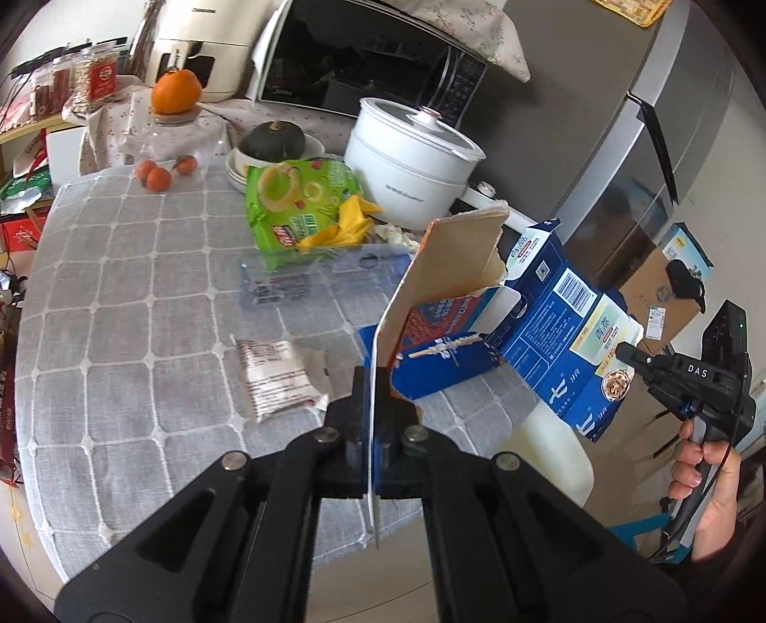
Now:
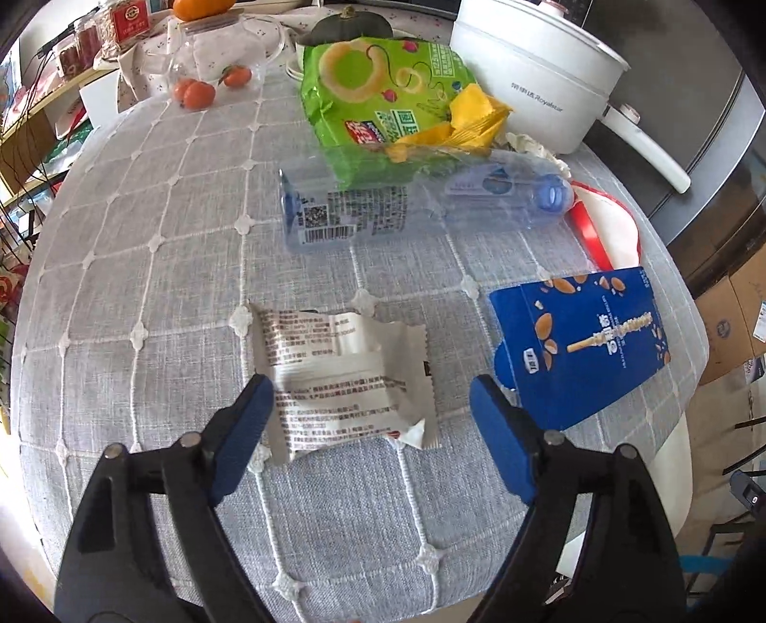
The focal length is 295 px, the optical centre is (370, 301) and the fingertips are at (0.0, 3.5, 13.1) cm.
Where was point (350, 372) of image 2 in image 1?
[288, 368]
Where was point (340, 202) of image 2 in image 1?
[275, 284]
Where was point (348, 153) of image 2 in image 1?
[275, 252]
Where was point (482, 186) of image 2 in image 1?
[358, 264]
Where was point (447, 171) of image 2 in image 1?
[333, 260]
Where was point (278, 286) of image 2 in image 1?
[238, 331]
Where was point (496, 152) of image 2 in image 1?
[365, 245]
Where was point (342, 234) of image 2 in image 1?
[275, 300]
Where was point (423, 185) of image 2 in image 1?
[319, 270]
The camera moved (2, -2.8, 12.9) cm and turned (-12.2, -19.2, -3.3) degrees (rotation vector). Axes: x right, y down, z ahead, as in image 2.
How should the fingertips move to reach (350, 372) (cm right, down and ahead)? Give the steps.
Same point in image 1: (288, 368)
Lens distortion: small
With the camera's turn undone = (288, 368) rotated by (12.2, 19.2, 3.3) degrees = (388, 301)
Parallax in y = 301 - 372 = -71 px
Pixels from centre = 301 - 301 = 0 px
Depth = (focal length * move down - pixels from centre * move ahead) / parallax = (295 * (-2.8) - 0 * 12.9) / (-71) = (-826 - 0) / (-71) = -826 / (-71) = 11.6 cm
Right of the camera = (x - centre x) * depth / focal length = (350 - 370) * 11.6 / 295 = -0.8 cm
Down from the camera = (y - centre y) * depth / focal length = (372 - 301) * 11.6 / 295 = 2.8 cm
Offset = (right, down, depth) - fingertips = (-0.8, 2.8, 11.6) - (0.0, 3.5, 13.1) = (-0.8, -0.7, -1.5) cm
Would closing now pinch that exact spot? maybe
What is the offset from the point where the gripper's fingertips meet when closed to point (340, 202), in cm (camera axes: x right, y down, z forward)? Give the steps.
Same point in image 1: (275, 284)
Lens distortion: too large to triangulate
Estimated depth ~ 13.8 cm
Right of the camera ~ -1.5 cm
Down from the camera ~ -4.8 cm
Offset = (right, down, depth) - fingertips = (-1.5, -4.8, 13.8) - (0.0, 3.5, 13.1) = (-1.5, -8.3, 0.7) cm
Would closing now pinch that exact spot? no
